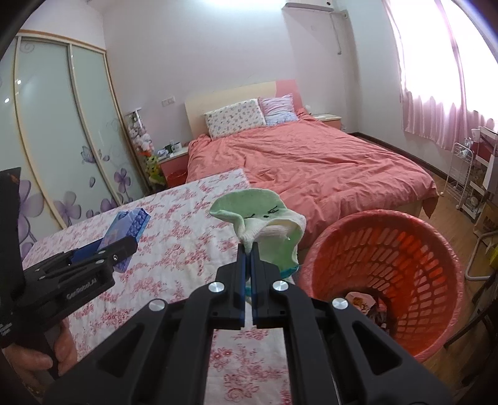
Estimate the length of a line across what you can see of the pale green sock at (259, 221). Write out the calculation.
Physical size ≈ 7.3 cm
Edge pixels: (226, 194), (297, 252)
Apparent size = √((297 - 226)² + (252 - 194)²) = 92 px
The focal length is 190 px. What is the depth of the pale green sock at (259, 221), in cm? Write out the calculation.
Depth = focal length · physical size / apparent size = 190 · 7.3 / 92 = 15.1 cm
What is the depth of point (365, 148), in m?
1.15
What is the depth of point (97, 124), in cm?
143.0
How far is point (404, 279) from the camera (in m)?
0.28
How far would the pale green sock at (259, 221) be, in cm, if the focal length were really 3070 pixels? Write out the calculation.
Depth = focal length · physical size / apparent size = 3070 · 7.3 / 92 = 243.6 cm
